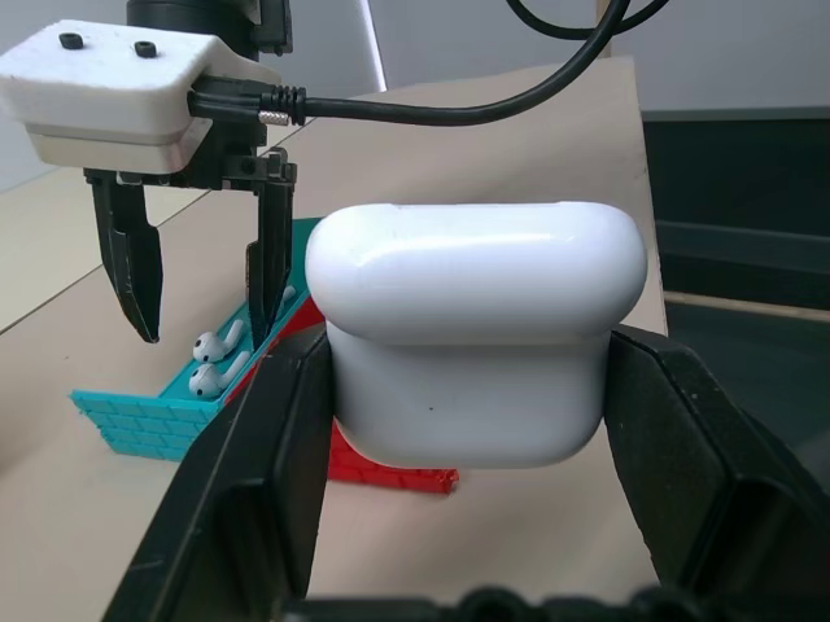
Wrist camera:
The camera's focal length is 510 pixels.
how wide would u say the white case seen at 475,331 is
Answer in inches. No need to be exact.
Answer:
2 inches
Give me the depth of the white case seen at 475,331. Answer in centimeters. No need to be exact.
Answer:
7 centimeters
